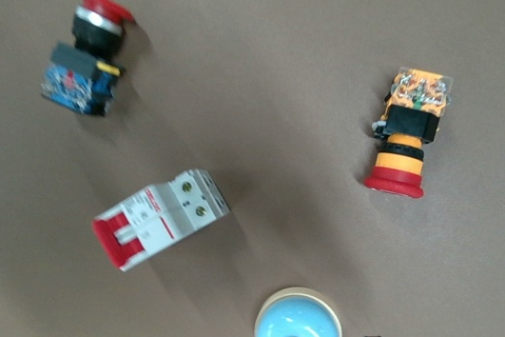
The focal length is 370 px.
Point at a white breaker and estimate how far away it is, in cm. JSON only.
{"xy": [165, 212], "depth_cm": 21.4}
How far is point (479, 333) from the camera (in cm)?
26.2
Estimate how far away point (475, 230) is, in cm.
25.4
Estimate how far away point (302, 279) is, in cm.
27.4
